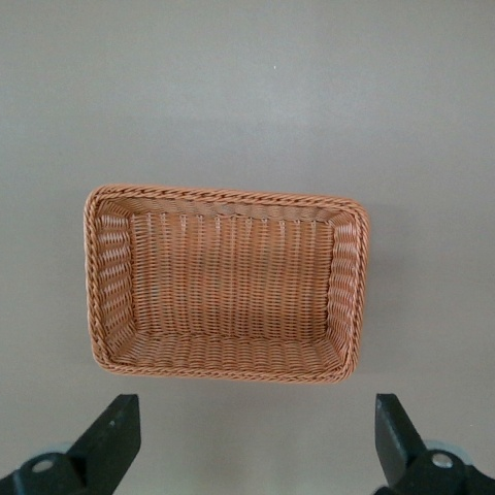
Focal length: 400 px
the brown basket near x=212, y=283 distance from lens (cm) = 54.3
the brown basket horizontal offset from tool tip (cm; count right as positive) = -8.6
